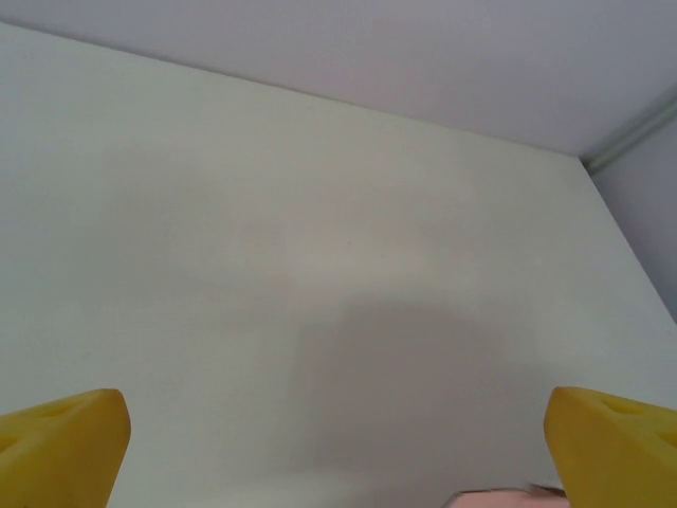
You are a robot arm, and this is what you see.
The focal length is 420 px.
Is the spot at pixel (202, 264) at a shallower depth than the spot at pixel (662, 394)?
Yes.
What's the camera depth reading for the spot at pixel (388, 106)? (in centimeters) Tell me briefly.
The range from the camera to the spot at pixel (388, 106) is 58.2 centimeters.
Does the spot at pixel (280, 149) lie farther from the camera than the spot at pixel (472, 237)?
No.
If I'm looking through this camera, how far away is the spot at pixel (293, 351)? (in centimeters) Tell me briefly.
The z-distance from the camera to the spot at pixel (293, 351) is 34.9 centimeters.
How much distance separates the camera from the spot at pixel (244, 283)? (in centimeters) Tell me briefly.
From the lens, the spot at pixel (244, 283) is about 36.1 centimeters away.
